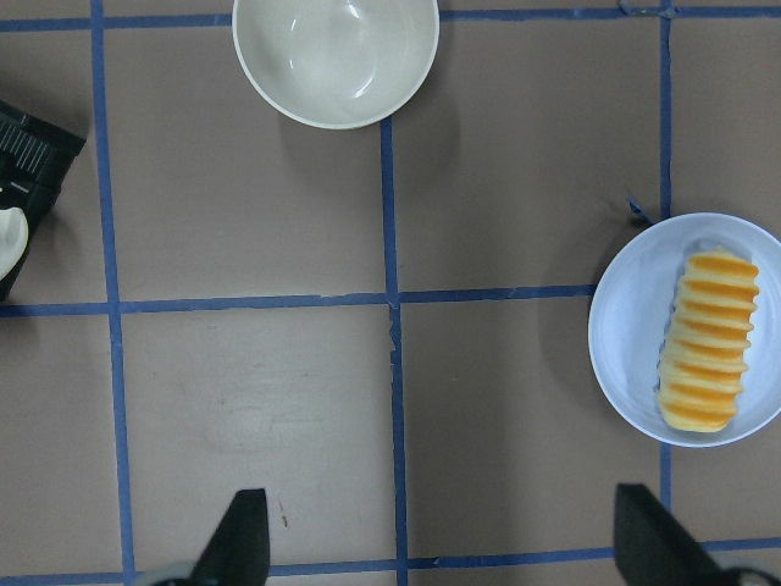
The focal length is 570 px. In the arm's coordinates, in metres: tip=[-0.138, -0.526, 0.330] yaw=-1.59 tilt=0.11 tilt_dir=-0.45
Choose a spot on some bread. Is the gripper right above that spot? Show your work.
Bread: at (703, 366)
Spot straight below the gripper: (394, 357)
Gap right in the picture ≈ 0.249 m
Gap up in the picture ≈ -0.009 m
Picture right, in the arm's axes = (cos(yaw), sin(yaw)) = (cos(-1.59), sin(-1.59)) = (-0.019, -1.000)
Picture up, in the arm's axes = (-sin(yaw), cos(yaw)) = (1.000, -0.019)
Move = gap right × picture right + gap up × picture up = 0.249 × (-0.019, -1.000) + (-0.009) × (1.000, -0.019) = (-0.014, -0.249) m
New position = tip + move = (-0.138, -0.526) + (-0.014, -0.249) = (-0.152, -0.775) m
Length of the move = √((-0.014)² + (-0.249)²) = 0.249 m
Lined up (within 0.02 m)? 0.249 ≥ 0.02, so no
